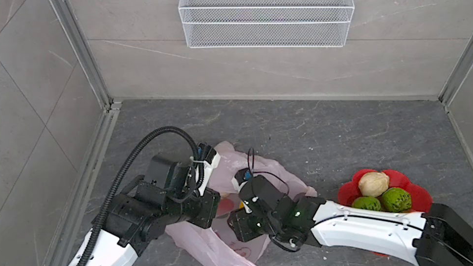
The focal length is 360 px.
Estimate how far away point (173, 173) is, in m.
0.563
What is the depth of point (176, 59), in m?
1.141
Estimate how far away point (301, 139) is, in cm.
113.1
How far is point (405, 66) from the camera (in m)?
1.169
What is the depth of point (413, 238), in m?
0.485
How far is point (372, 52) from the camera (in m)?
1.123
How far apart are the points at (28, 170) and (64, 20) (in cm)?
42.3
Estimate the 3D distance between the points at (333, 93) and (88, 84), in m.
0.829
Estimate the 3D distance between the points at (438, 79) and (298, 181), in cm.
69.8
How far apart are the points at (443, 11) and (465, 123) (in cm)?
39.5
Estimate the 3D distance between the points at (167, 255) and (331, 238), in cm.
48.4
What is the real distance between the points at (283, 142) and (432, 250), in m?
0.683
